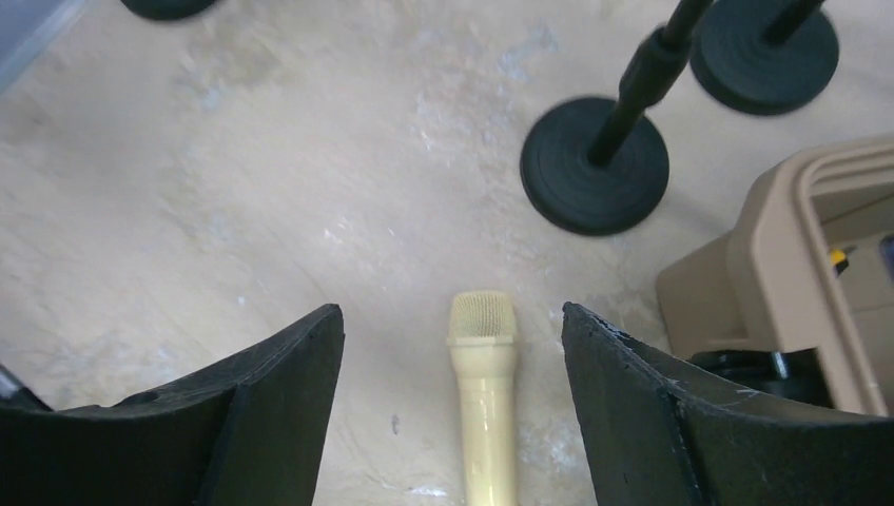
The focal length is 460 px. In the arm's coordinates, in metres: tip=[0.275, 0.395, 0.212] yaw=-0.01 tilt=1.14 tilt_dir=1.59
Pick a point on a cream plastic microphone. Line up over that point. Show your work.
Cream plastic microphone: pixel (486, 401)
Going straight down, the gripper lands at: (464, 375)
Gap right in the picture ≈ 0.013 m
Gap up in the picture ≈ -0.016 m
Picture right, in the arm's axes = (cos(yaw), sin(yaw)) = (cos(-0.01), sin(-0.01)) = (1.000, -0.010)
Picture up, in the arm's axes = (-sin(yaw), cos(yaw)) = (0.010, 1.000)
Move = gap right × picture right + gap up × picture up = 0.013 × (1.000, -0.010) + (-0.016) × (0.010, 1.000) = (0.013, -0.016) m
Target = tip + move = (0.275, 0.395) + (0.013, -0.016) = (0.288, 0.379) m
Length of the move = √(0.013² + (-0.016)²) = 0.021 m
Lined up before moving (within 0.02 m)? 0.021 ≥ 0.02, so no
